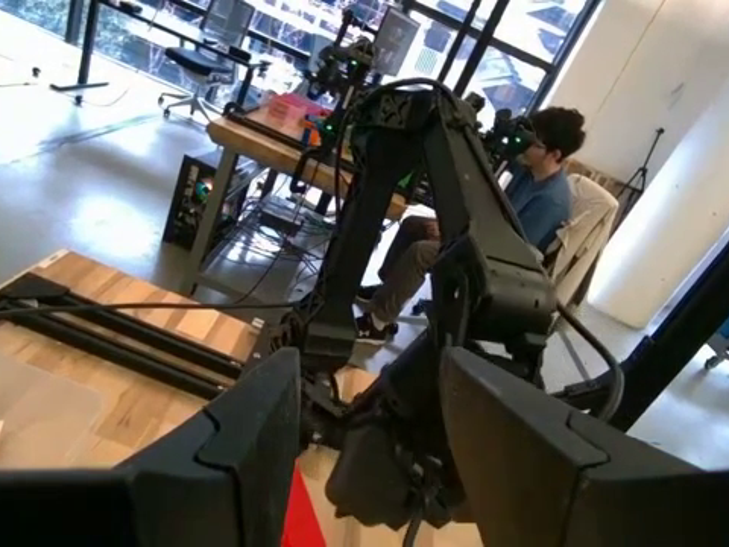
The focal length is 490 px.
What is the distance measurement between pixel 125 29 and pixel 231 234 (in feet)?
10.162

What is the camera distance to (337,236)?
1.767 ft

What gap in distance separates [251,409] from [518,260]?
30.1cm

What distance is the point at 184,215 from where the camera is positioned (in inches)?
96.45

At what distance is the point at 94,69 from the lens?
4.367 m

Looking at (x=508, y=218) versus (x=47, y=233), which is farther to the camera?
(x=47, y=233)

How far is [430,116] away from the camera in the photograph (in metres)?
0.434

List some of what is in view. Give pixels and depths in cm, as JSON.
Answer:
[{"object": "table", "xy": [280, 149], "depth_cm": 175.9}]

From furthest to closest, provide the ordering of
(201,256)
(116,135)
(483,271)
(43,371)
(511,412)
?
1. (116,135)
2. (201,256)
3. (43,371)
4. (483,271)
5. (511,412)

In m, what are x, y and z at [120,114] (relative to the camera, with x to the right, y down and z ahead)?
(-2.040, -1.327, 3.979)

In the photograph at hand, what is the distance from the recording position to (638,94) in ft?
14.320

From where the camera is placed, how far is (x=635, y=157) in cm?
455.1

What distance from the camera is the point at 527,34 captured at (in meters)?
4.606

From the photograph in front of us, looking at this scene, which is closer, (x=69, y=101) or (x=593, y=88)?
(x=69, y=101)

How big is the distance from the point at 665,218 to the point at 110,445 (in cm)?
444.5

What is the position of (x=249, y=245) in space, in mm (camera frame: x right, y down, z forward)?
(-615, -149, 2599)

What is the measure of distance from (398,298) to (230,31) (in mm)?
3239

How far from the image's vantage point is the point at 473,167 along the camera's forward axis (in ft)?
1.306
